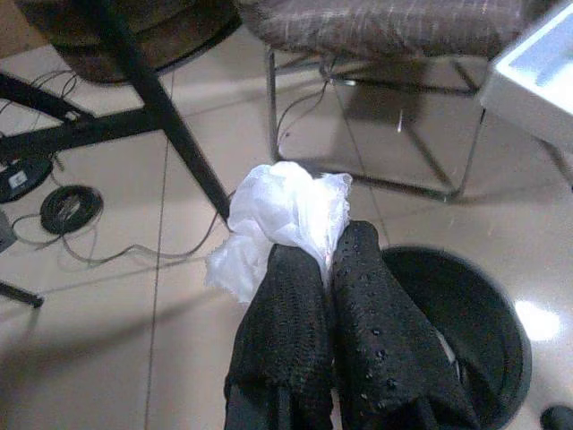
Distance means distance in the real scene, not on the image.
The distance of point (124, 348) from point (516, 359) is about 733 millimetres.
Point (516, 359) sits 427 millimetres from the camera.
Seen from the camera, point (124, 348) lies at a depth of 792 millimetres.
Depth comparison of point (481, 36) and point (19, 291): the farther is point (19, 291).
